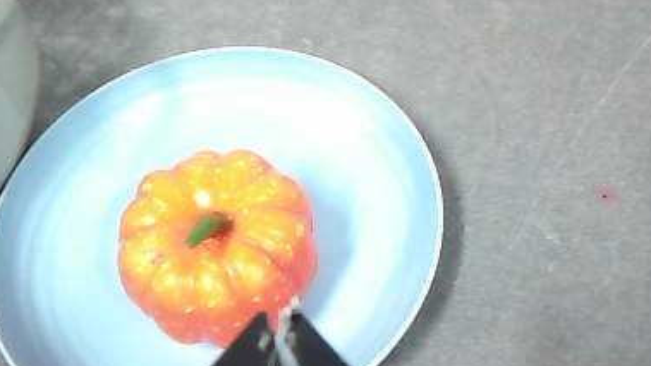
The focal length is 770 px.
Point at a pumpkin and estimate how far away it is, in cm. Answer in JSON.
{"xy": [217, 227], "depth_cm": 28.6}
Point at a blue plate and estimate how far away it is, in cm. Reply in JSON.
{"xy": [71, 334], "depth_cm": 33.3}
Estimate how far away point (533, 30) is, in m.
0.405
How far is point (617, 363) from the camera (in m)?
0.301
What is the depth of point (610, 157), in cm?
35.4
